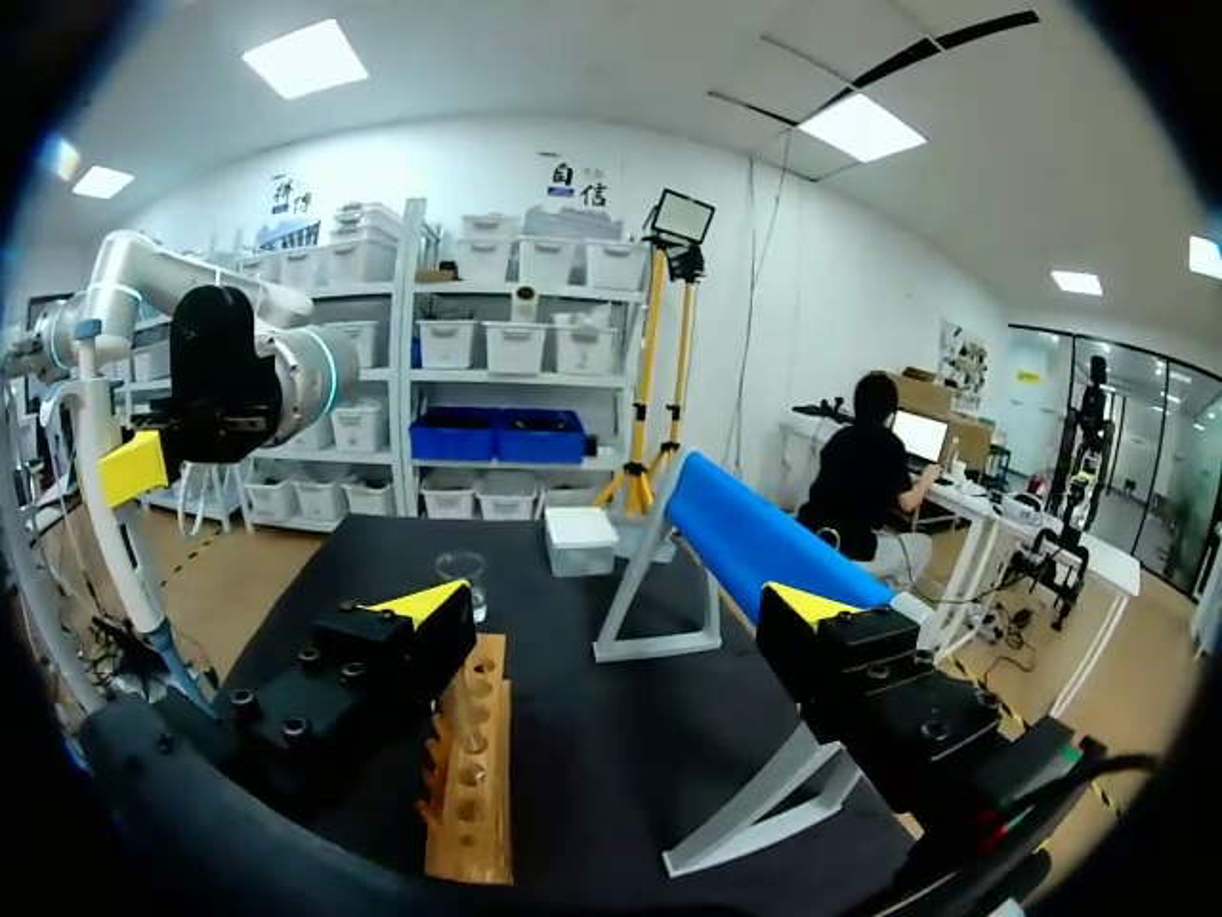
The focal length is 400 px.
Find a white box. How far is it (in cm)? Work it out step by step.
Pixel: (516, 342)
Endpoints: (487, 347), (543, 347)
Size in the image = 543 - 487 = 56 px
Actual size ≈ 25.2 cm
Distance from the camera = focal length * actual size / size in the image = 400 * 25.2 / 56 = 180.0 cm
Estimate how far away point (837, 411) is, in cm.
215.8
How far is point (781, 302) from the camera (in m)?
2.57
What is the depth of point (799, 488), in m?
2.96
